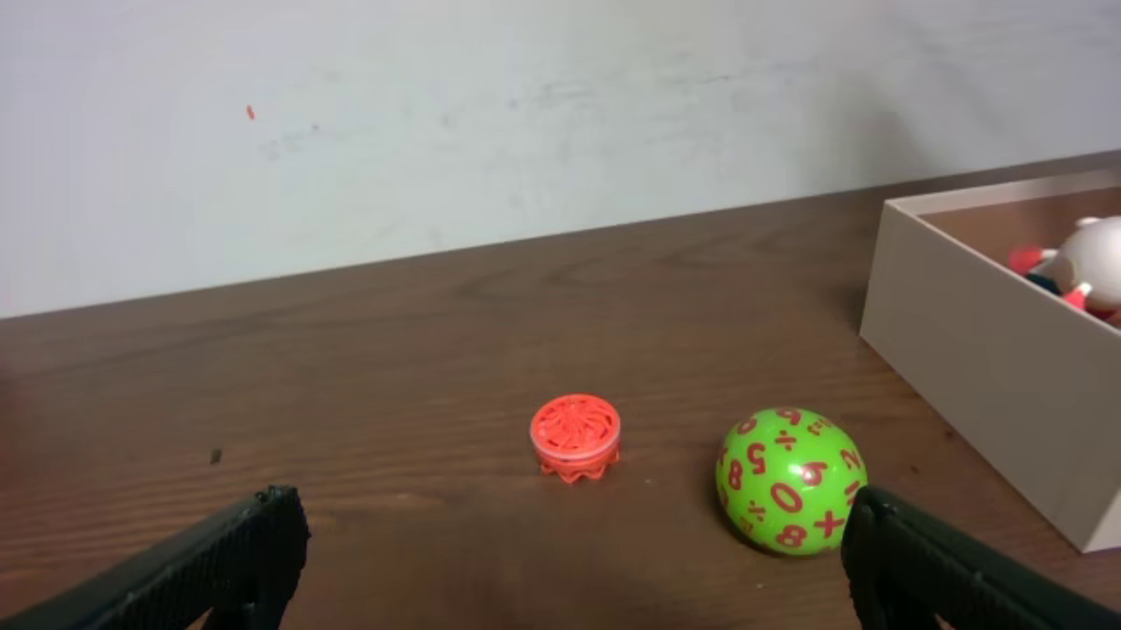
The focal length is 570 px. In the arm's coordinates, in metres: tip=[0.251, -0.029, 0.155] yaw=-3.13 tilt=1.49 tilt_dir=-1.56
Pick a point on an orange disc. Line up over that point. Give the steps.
Orange disc: at (573, 427)
Going straight down, the gripper lands: below the picture
Gap right in the picture ~ -0.007 m
Gap up in the picture ~ 0.180 m
Picture right, in the arm's axes = (cos(yaw), sin(yaw)) = (cos(-3.13), sin(-3.13)) = (-1.000, -0.012)
Picture up, in the arm's axes = (-sin(yaw), cos(yaw)) = (0.012, -1.000)
Move = gap right * picture right + gap up * picture up = -0.007 * (-1.000, -0.012) + 0.180 * (0.012, -1.000) = (0.009, -0.180) m
Target = tip + move = (0.251, -0.029) + (0.009, -0.180) = (0.260, -0.209) m
Length of the move = sqrt(0.009**2 + (-0.180)**2) = 0.180 m
Lined up before moving (within 0.02 m)? 0.180 >= 0.02, so no
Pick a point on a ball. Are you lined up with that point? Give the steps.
Ball: at (792, 471)
Going straight down, the gripper lands: below the picture
Gap right in the picture ~ 0.086 m
Gap up in the picture ~ 0.104 m
Picture right, in the arm's axes = (cos(yaw), sin(yaw)) = (cos(-3.13), sin(-3.13)) = (-1.000, -0.012)
Picture up, in the arm's axes = (-sin(yaw), cos(yaw)) = (0.012, -1.000)
Move = gap right * picture right + gap up * picture up = 0.086 * (-1.000, -0.012) + 0.104 * (0.012, -1.000) = (-0.085, -0.105) m
Target = tip + move = (0.251, -0.029) + (-0.085, -0.105) = (0.166, -0.134) m
Length of the move = sqrt((-0.085)**2 + (-0.105)**2) = 0.135 m
Lined up (within 0.02 m)? 0.135 >= 0.02, so no
